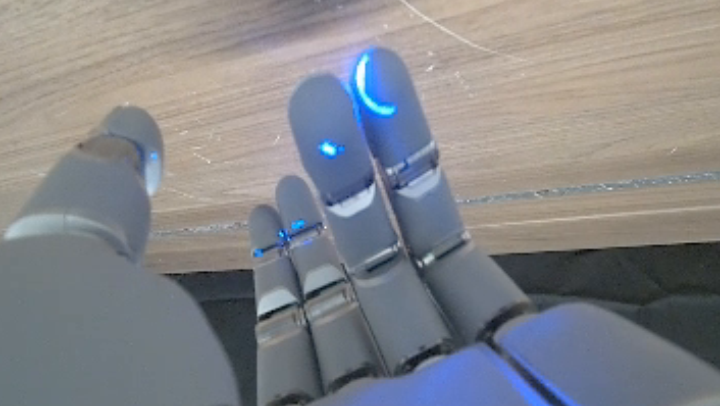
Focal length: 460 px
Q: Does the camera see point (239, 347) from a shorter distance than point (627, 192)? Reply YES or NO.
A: NO.
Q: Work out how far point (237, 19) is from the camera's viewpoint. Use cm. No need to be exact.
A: 22cm.
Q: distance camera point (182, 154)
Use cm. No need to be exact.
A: 35cm.
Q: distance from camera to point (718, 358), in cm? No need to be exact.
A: 56cm.
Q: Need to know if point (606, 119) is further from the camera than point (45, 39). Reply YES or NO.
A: YES.
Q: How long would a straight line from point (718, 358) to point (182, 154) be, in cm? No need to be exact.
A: 65cm.
